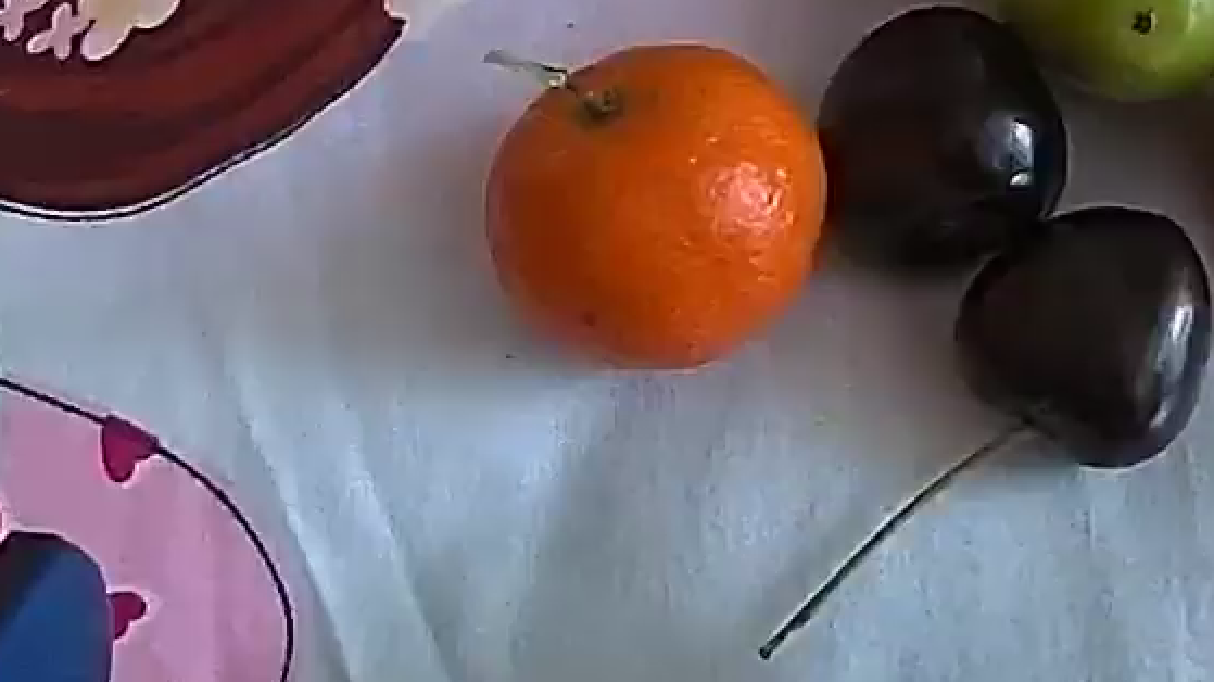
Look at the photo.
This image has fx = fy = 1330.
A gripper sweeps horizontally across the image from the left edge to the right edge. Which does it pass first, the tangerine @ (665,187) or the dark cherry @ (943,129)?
the tangerine
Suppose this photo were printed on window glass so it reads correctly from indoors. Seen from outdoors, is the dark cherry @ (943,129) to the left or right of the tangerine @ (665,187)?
left
